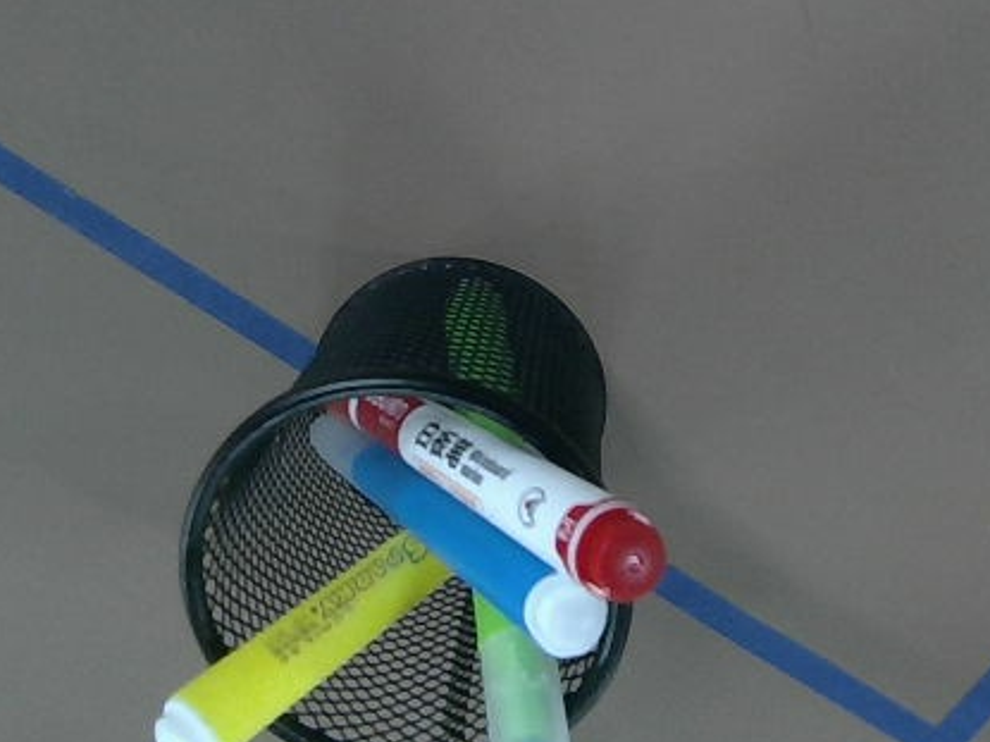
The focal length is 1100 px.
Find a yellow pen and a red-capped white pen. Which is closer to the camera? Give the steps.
Yellow pen: pixel (306, 642), depth: about 22.3 cm
Red-capped white pen: pixel (495, 485), depth: about 20.1 cm
Depths: 20.1 < 22.3
Answer: red-capped white pen
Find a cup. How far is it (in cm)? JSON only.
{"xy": [282, 475], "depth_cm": 27.6}
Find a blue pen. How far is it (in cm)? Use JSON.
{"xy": [447, 540], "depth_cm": 21.9}
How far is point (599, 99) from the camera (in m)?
0.281
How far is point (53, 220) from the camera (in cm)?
30.9
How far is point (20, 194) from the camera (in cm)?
30.8
